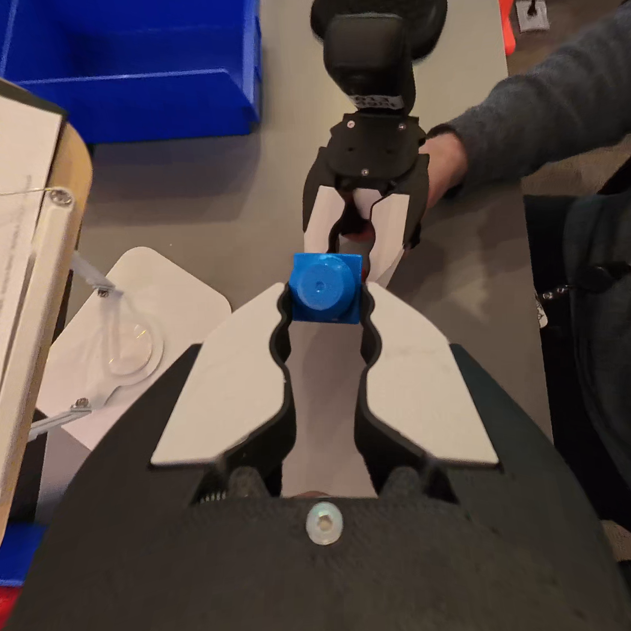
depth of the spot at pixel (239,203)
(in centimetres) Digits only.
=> 39.8
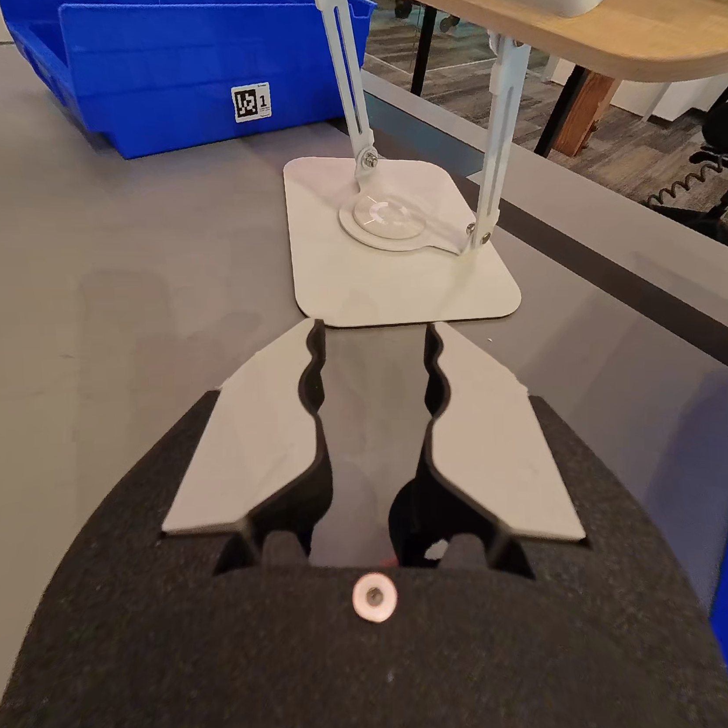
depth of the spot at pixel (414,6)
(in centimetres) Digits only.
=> 405.3
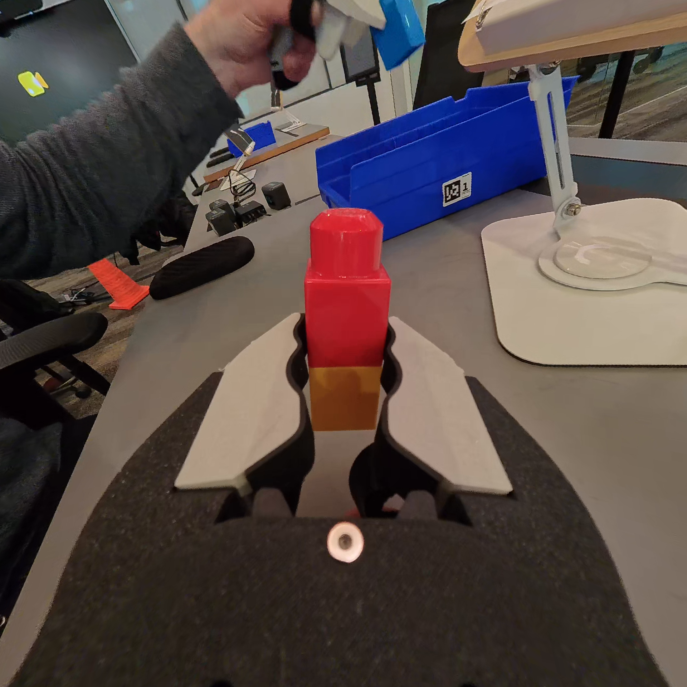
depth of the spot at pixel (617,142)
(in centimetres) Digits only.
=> 41.6
